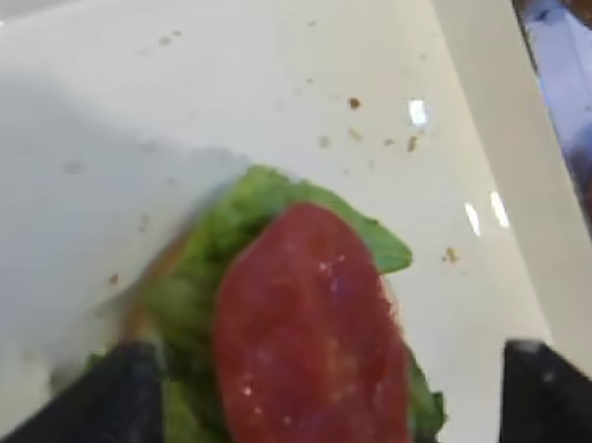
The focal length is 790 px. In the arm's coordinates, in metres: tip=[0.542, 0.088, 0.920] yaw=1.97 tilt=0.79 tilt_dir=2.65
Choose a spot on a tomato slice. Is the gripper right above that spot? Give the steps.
Tomato slice: at (312, 374)
Spot straight below the gripper: (105, 358)
Error right in the picture ≈ 0.031 m
Error up in the picture ≈ -0.002 m
Picture right, in the arm's axes = (cos(yaw), sin(yaw)) = (cos(1.97), sin(1.97)) = (-0.389, 0.921)
Picture up, in the arm's axes = (-sin(yaw), cos(yaw)) = (-0.921, -0.389)
Move = error right × picture right + error up × picture up = 0.031 × (-0.389, 0.921) + (-0.002) × (-0.921, -0.389) = (-0.010, 0.029) m
New position = tip + move = (0.542, 0.088) + (-0.010, 0.029) = (0.532, 0.117) m
Length of the move = √((-0.010)² + 0.029²) = 0.031 m
Lined up (within 0.02 m)? 0.031 ≥ 0.02, so no
